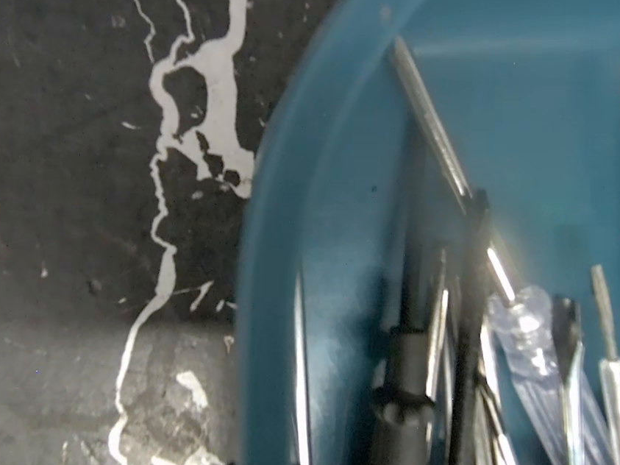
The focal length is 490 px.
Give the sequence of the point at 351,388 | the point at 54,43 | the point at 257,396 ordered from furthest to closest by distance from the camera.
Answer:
the point at 351,388
the point at 54,43
the point at 257,396

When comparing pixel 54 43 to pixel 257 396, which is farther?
pixel 54 43

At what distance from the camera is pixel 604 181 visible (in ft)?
0.42

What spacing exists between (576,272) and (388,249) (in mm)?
50

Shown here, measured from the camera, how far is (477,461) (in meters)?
0.12

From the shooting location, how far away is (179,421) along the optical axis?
4.97 inches

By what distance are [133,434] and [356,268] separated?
6.9 centimetres

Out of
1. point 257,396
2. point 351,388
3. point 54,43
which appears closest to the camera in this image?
point 257,396

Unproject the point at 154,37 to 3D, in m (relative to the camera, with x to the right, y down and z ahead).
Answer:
(-0.035, -0.040, 0.105)

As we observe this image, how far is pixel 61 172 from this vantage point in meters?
0.11

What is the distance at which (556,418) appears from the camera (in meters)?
0.13

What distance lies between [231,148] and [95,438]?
7.6 cm

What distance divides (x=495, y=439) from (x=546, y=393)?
1.7 centimetres

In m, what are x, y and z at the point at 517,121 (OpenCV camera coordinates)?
(0.048, -0.025, 0.120)

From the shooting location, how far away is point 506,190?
12.3 centimetres

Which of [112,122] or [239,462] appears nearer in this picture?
[239,462]

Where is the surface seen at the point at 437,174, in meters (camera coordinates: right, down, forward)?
(0.029, -0.013, 0.119)

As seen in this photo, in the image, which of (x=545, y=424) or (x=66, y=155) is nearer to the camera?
(x=66, y=155)

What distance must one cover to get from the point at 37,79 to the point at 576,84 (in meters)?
0.12

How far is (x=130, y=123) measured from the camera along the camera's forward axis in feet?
0.35

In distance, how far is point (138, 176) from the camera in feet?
0.36

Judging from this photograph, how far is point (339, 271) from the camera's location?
0.12 meters

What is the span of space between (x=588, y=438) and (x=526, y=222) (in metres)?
0.05
